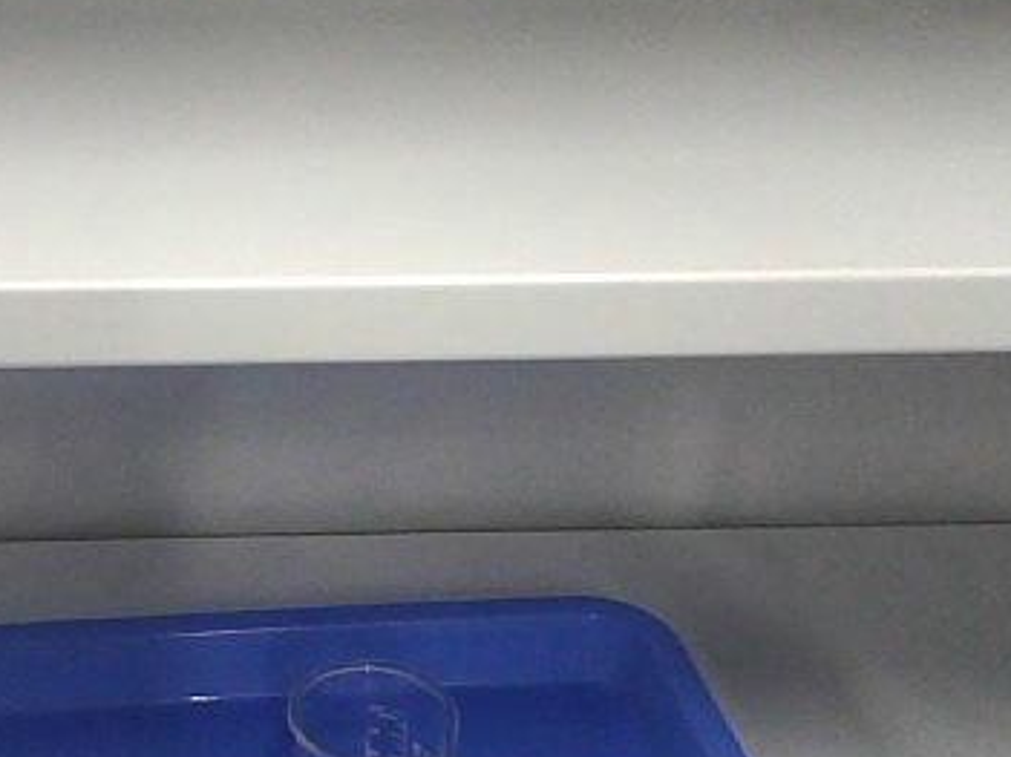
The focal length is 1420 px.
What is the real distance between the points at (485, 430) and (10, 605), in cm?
25.2
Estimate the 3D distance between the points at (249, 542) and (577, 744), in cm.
21.6
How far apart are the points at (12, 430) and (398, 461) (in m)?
0.197
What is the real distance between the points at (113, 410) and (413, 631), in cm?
20.0
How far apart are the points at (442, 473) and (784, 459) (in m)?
0.180
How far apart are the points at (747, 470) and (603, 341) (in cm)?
47.2
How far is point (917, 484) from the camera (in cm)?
75.0
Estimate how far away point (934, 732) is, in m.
0.594
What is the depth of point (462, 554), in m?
0.714
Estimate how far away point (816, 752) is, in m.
0.584
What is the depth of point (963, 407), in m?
0.729
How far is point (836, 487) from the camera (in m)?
0.750
